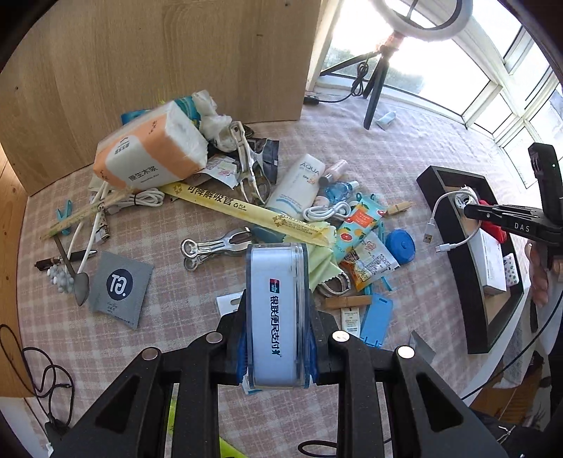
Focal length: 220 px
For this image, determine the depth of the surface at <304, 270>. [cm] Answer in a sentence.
The surface at <304, 270> has a depth from the camera of 8.9 cm.
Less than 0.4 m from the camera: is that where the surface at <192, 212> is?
Yes
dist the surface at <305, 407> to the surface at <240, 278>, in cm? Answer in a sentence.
As the crow flies, the surface at <305, 407> to the surface at <240, 278> is 16.3 cm.
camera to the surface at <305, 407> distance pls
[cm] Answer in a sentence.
The estimated depth of the surface at <305, 407> from the camera is 18.3 cm.
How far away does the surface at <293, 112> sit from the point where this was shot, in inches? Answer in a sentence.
The estimated depth of the surface at <293, 112> from the camera is 12.8 in.
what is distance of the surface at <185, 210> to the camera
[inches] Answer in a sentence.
From where the picture was taken, the surface at <185, 210> is about 9.6 in away.
